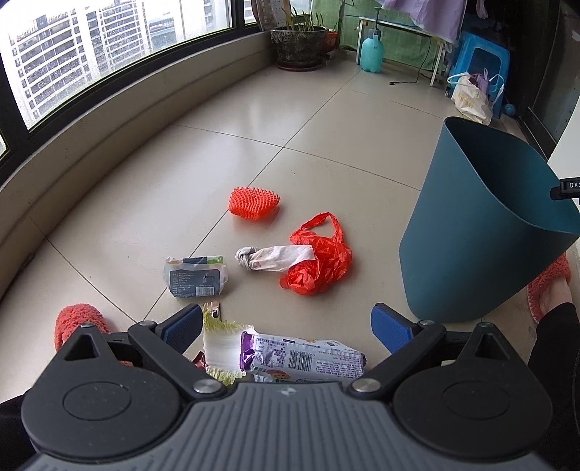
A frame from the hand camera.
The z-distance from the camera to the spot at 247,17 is 40in.
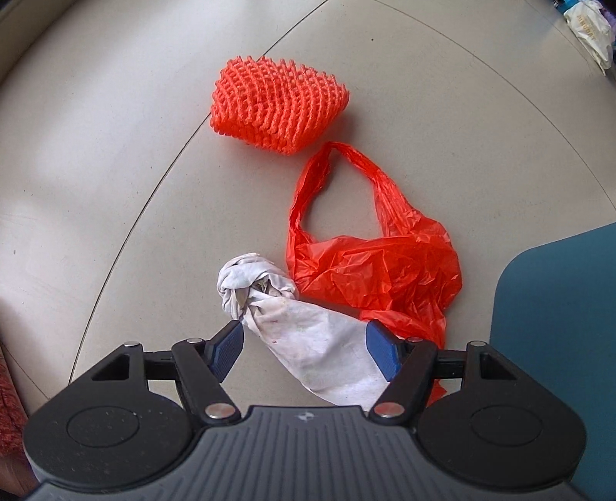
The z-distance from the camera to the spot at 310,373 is 6in.
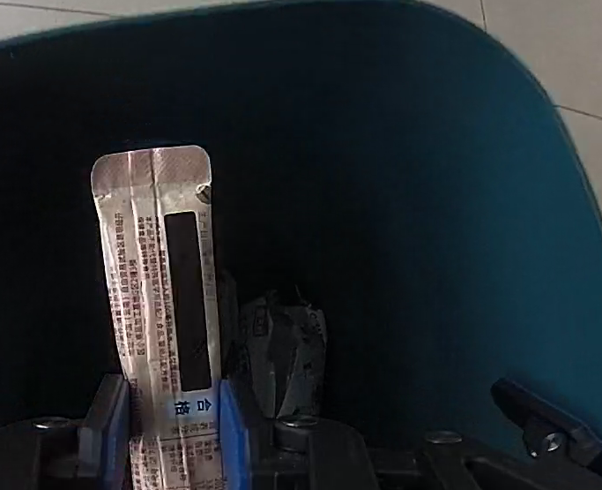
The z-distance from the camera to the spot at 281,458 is 4in.
